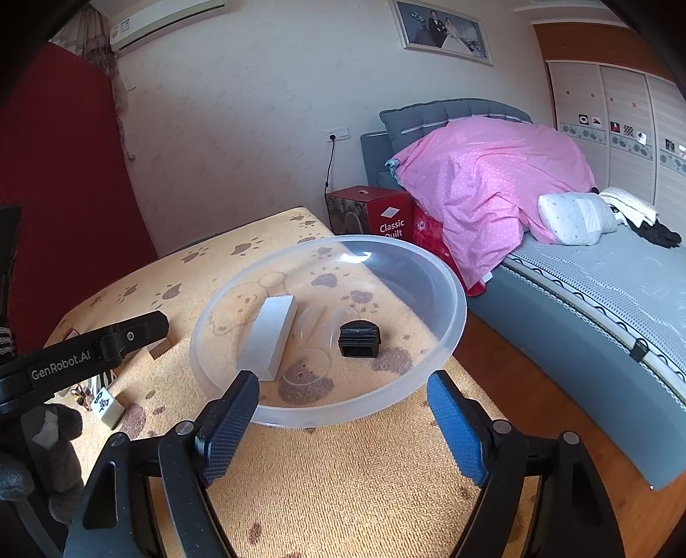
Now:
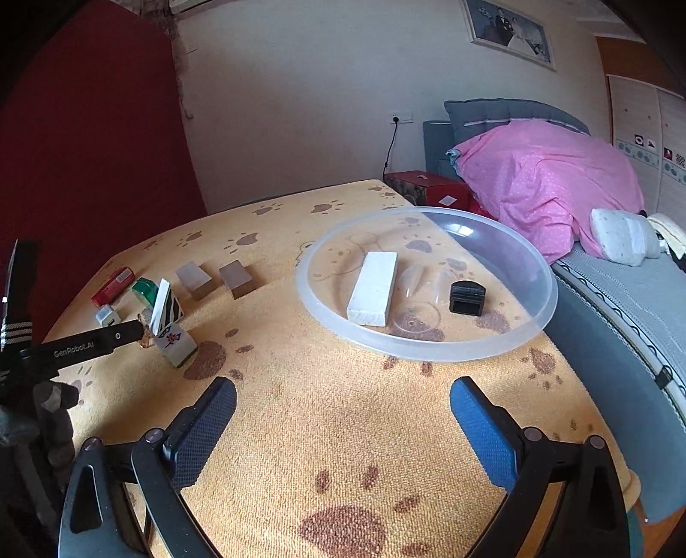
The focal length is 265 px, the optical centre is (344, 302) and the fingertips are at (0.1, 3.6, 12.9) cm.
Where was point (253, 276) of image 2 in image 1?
[170, 333]
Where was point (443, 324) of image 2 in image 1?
[333, 372]
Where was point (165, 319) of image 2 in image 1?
[101, 383]
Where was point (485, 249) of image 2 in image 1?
[395, 273]
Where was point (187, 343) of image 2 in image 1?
[115, 408]
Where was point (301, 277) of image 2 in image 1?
[196, 337]
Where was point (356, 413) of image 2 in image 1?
[242, 472]
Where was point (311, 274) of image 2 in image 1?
[216, 328]
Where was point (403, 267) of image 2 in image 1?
[302, 309]
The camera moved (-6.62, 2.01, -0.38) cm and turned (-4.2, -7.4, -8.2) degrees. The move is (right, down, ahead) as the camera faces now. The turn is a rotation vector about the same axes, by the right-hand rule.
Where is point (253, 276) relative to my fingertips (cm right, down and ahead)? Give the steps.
Same point in image 1: (170, 333)
Lens distortion: too large to triangulate
Depth ≈ 29.4 cm
Right of the camera ≈ -10.6 cm
Down from the camera ≈ -3.0 cm
Offset = (right, down, depth) - fingertips = (-10.6, -3.0, 29.4) - (0.1, 3.6, 12.9) = (-10.7, -6.6, 16.5) cm
Between the fingers? no
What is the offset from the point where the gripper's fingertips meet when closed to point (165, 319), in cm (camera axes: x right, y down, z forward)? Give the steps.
Same point in image 1: (101, 383)
Lens distortion: too large to triangulate
Depth ≈ 23.3 cm
Right of the camera ≈ -18.9 cm
Down from the camera ≈ 1.8 cm
Offset = (right, down, depth) - fingertips = (-18.9, 1.8, 23.3) - (0.1, 3.6, 12.9) = (-19.0, -1.8, 10.4) cm
Between the fingers? no
